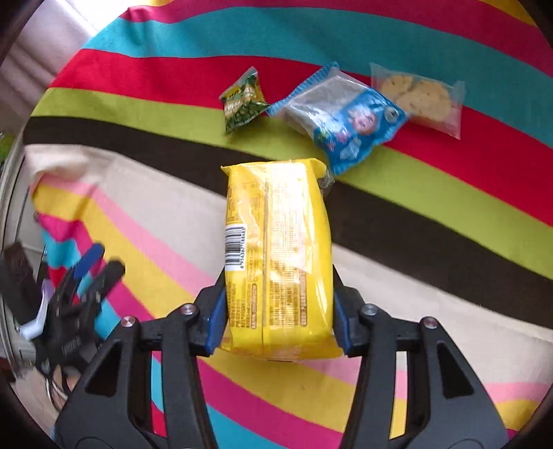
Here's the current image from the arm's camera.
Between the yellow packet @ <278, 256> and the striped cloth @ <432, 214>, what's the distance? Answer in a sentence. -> They're about 11.2 centimetres apart.
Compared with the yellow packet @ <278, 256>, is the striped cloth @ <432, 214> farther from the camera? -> Yes.
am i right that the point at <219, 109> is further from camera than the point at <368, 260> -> Yes.
